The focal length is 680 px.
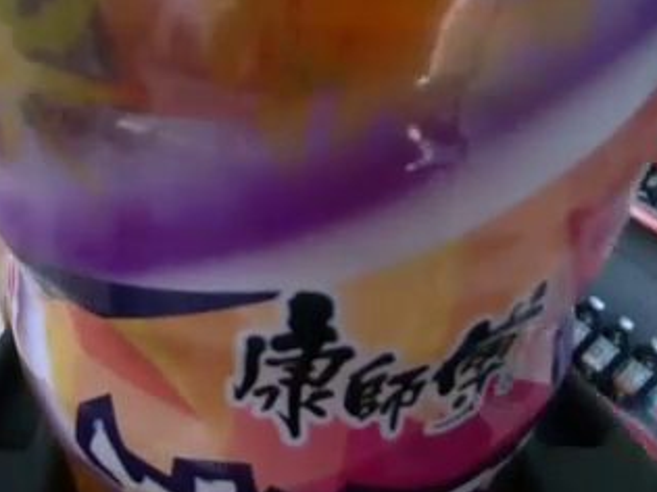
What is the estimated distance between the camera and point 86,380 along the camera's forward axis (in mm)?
67

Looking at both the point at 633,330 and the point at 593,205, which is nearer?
the point at 593,205

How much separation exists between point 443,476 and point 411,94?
0.143ft

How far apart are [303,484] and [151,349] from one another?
0.072 feet

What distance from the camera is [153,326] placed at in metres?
0.06

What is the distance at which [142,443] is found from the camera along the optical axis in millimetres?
69

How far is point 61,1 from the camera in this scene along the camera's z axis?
0.160 ft

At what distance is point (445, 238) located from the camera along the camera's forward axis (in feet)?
0.19

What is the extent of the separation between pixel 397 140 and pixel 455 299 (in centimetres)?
1.7

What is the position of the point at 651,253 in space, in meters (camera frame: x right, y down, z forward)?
(0.832, 0.022, 1.949)

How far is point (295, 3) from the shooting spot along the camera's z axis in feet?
0.16

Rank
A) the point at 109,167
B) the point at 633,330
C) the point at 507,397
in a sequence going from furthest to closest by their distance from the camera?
the point at 633,330, the point at 507,397, the point at 109,167

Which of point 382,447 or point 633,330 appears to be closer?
point 382,447

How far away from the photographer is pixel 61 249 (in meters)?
0.06

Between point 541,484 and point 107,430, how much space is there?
4.9cm

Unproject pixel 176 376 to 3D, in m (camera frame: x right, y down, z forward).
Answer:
(-0.015, 0.013, 0.064)

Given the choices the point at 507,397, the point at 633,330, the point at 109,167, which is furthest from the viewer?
the point at 633,330

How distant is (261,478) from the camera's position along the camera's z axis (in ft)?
0.23

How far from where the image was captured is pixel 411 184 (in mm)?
56

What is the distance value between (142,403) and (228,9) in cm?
3.9

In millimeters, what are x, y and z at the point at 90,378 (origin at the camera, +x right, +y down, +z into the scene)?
(-24, 14, 67)

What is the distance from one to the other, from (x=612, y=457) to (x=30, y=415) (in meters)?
0.07

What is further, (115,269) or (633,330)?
(633,330)
